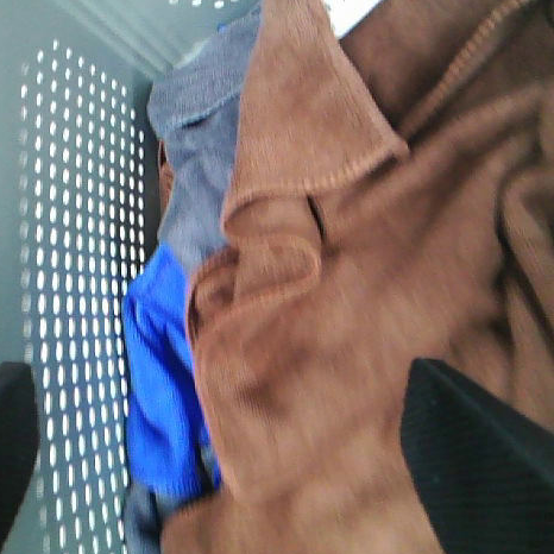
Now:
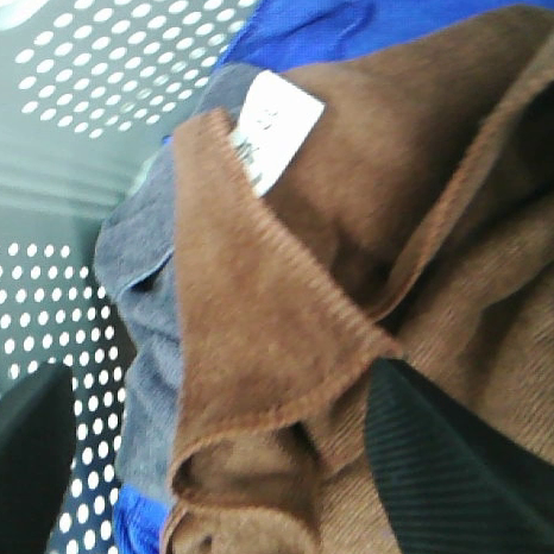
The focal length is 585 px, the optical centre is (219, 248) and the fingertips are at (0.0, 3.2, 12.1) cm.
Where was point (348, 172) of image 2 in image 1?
[388, 48]
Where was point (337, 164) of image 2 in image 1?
[381, 41]
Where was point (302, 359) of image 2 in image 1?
[335, 155]
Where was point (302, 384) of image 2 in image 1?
[332, 168]
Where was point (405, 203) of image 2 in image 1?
[419, 79]
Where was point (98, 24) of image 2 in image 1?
out of view
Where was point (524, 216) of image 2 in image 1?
[500, 96]
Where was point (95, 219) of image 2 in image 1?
[147, 77]
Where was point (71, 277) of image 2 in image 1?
[124, 113]
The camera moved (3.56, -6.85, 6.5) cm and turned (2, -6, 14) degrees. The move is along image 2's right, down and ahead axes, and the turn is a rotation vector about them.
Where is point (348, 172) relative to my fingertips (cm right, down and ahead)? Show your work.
Match in image 1: (388, 48)
Lens distortion: small
Without the rotation = (388, 48) rotated by (-2, 6, -14) degrees = (401, 21)
Shift in y = 21 - 172 = -151 px
Pixels from centre = 21 - 248 = -227 px
Depth = (focal length × move down - pixels from centre × move ahead) / shift = (585 × (-6.85) - (-227) × 6.5) / (-151) = (-4007.25 - (-1475.5)) / (-151) = -2531.75 / (-151) = 16.8 cm
Right of the camera = (x - centre x) × depth / focal length = (348 - 219) × 16.8 / 585 = 3.7 cm
Down from the camera = (y - centre y) × depth / focal length = (172 - 248) × 16.8 / 585 = -2.2 cm
Offset = (right, down, depth) - fingertips = (3.7, -2.2, 16.8) - (0.0, 3.2, 12.1) = (3.7, -5.4, 4.7) cm
Would closing now pinch that exact spot? no
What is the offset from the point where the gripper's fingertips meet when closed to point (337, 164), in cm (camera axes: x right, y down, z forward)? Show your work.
Match in image 1: (381, 41)
Lens distortion: small
Without the rotation = (381, 41) rotated by (-2, 6, -14) degrees = (392, 17)
Shift in y = 17 - 164 = -147 px
Pixels from centre = 17 - 248 = -231 px
Depth = (focal length × move down - pixels from centre × move ahead) / shift = (585 × (-6.85) - (-231) × 6.5) / (-147) = (-4007.25 - (-1501.5)) / (-147) = -2505.75 / (-147) = 17.0 cm
Right of the camera = (x - centre x) × depth / focal length = (337 - 219) × 17.0 / 585 = 3.4 cm
Down from the camera = (y - centre y) × depth / focal length = (164 - 248) × 17.0 / 585 = -2.4 cm
Offset = (right, down, depth) - fingertips = (3.4, -2.4, 17.0) - (0.0, 3.2, 12.1) = (3.4, -5.6, 4.9) cm
Would closing now pinch that exact spot? no
